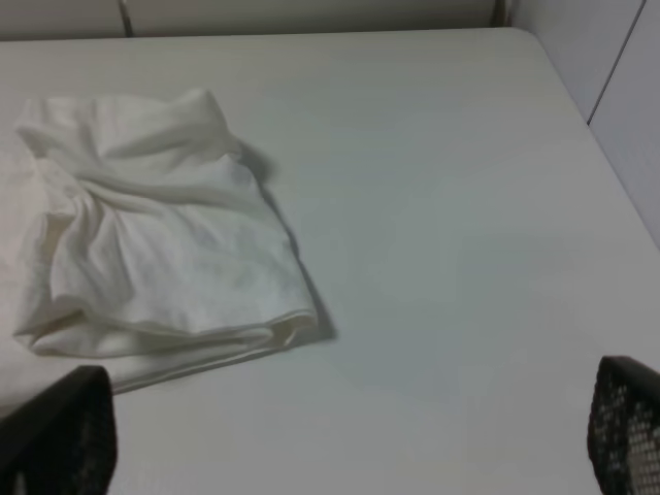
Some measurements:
**Question:** Does pixel (x=113, y=84) or pixel (x=535, y=198) sit farther from the camera?
**Answer:** pixel (x=113, y=84)

**Question:** How far away from the viewer does pixel (x=494, y=117) sit in centimetres? Roughly is fine.
**Answer:** 60

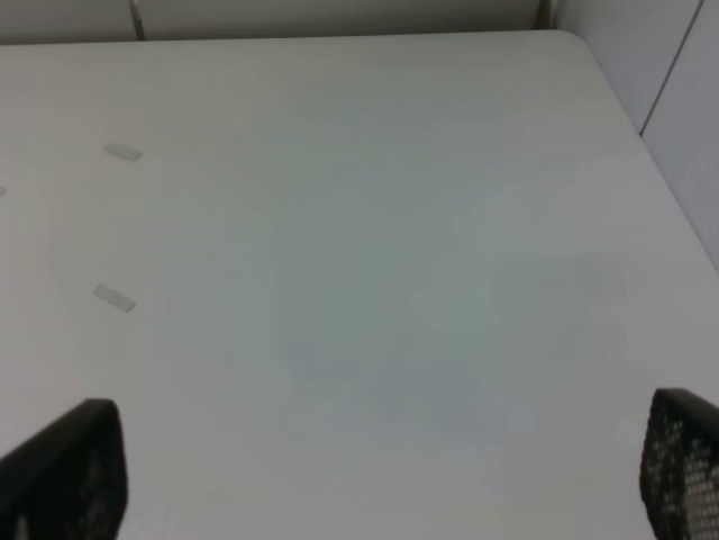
**Question:** Does pixel (x=299, y=386) or pixel (x=376, y=213) sit farther from the camera?
**Answer:** pixel (x=376, y=213)

**Question:** How far away from the viewer does pixel (x=580, y=491) sit in centimetres? Roughly is fine.
**Answer:** 38

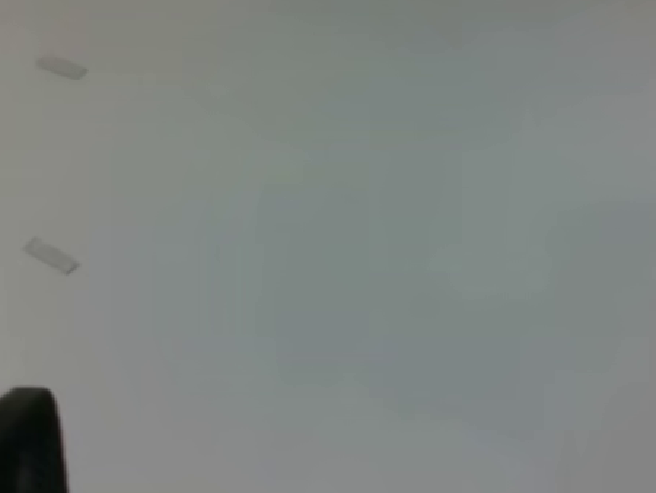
**Question:** How far away from the viewer does pixel (x=614, y=188) sit in centimetres? Roughly is fine.
**Answer:** 50

